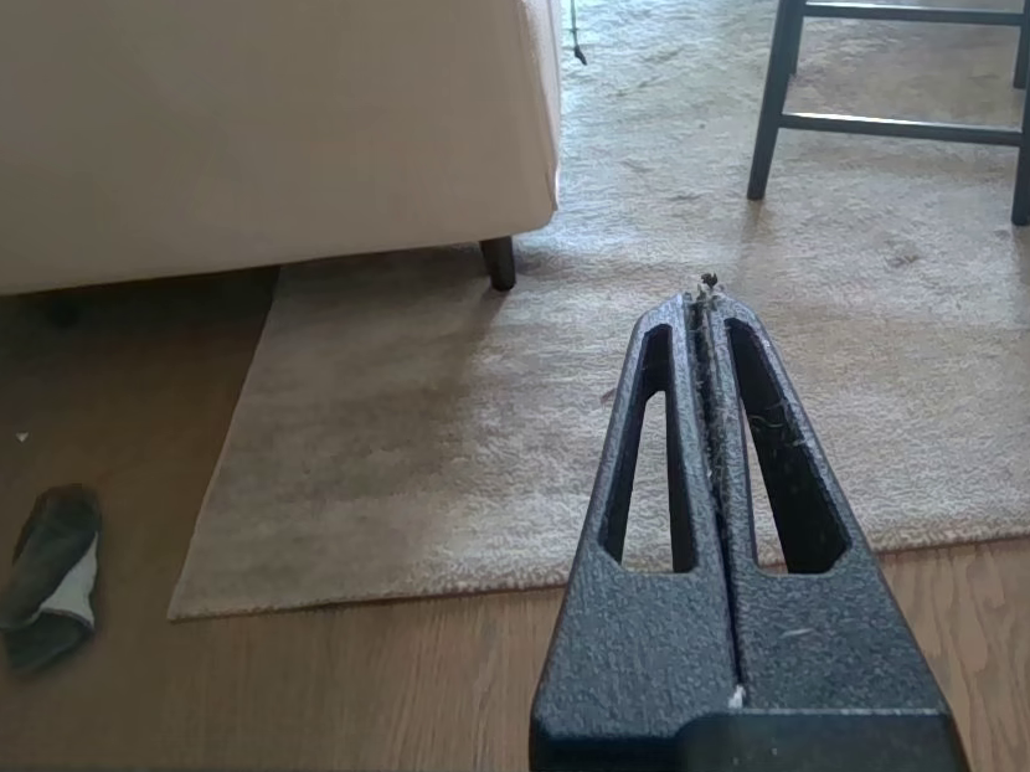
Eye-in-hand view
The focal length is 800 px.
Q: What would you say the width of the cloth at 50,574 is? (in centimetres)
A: 9.8 cm
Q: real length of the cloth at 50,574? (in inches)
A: 8.2 in
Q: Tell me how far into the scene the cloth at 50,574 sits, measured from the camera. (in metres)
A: 0.846 m
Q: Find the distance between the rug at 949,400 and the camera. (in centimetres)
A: 92.1 cm
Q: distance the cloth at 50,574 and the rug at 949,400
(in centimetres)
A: 100.9 cm
